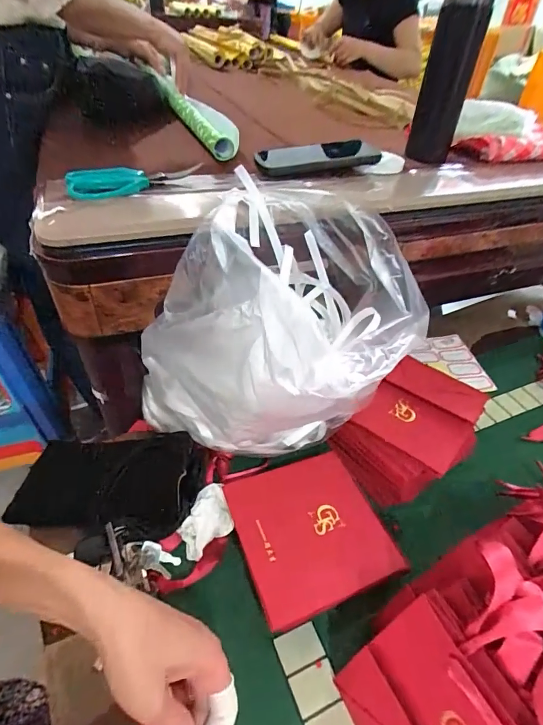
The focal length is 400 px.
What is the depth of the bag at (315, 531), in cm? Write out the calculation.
Edge pixels: (279, 467), (334, 606)
Real span: about 15.7 cm
Span in the image = sqrt((334 - 279)^2 + (606 - 467)^2) = 149 px
Depth = focal length * real span / span in the image = 400 * 15.7 / 149 = 42.1 cm
